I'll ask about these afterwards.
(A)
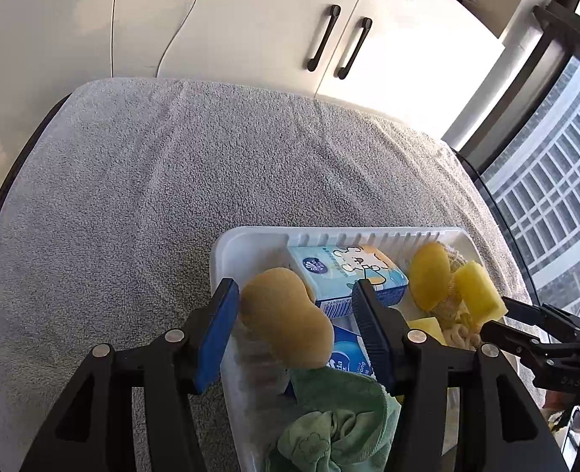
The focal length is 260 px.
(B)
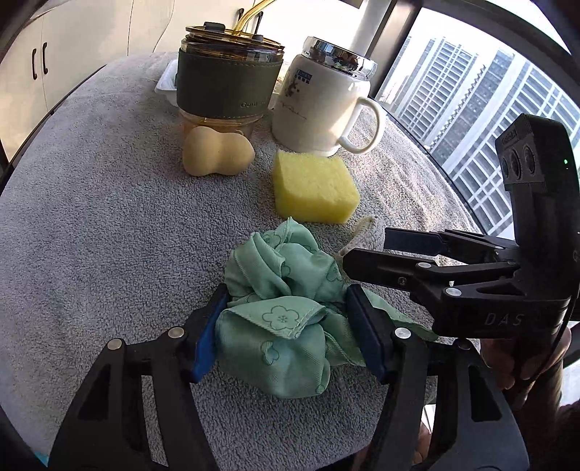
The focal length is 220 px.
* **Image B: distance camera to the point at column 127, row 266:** 11.0 centimeters
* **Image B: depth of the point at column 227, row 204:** 15.9 centimeters
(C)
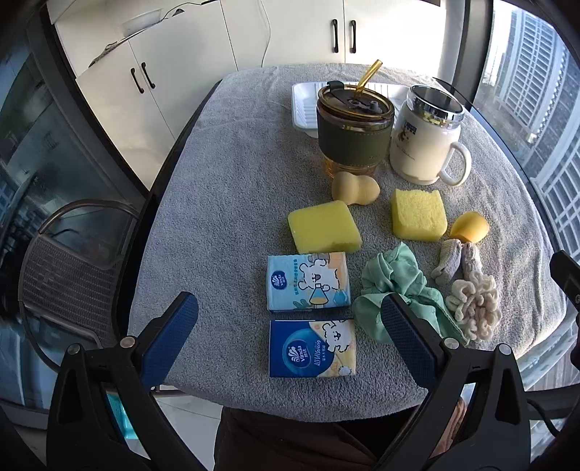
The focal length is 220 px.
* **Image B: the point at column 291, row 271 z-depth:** 9.9 centimeters
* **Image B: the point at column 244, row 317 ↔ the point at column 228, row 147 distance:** 12.3 centimeters
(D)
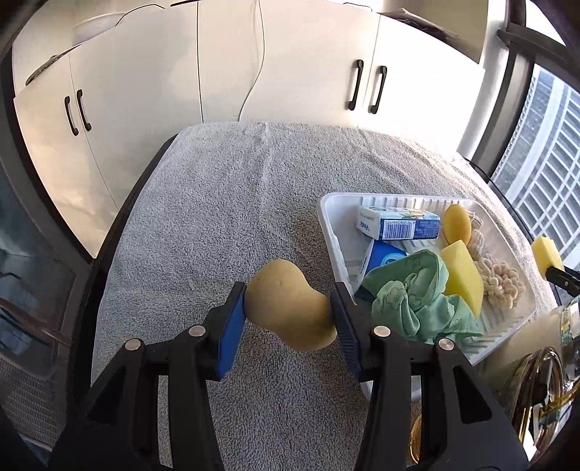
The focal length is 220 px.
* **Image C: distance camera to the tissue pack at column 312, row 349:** 16.5 centimeters
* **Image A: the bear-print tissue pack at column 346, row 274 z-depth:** 15.9 centimeters
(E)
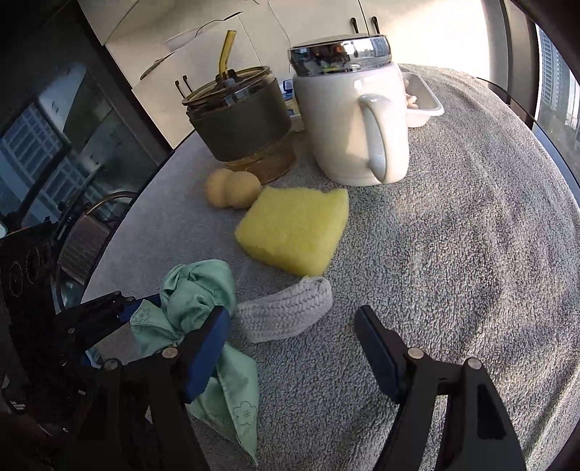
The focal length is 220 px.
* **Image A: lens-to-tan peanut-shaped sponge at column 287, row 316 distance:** 12.3 centimeters
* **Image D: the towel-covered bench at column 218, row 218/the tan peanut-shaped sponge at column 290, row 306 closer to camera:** the tan peanut-shaped sponge
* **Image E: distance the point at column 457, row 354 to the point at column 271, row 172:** 21.1 centimeters
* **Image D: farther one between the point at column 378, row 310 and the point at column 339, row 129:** the point at column 339, row 129
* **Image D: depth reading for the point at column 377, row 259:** 17.2 centimeters
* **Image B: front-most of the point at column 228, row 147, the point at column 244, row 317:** the point at column 244, row 317
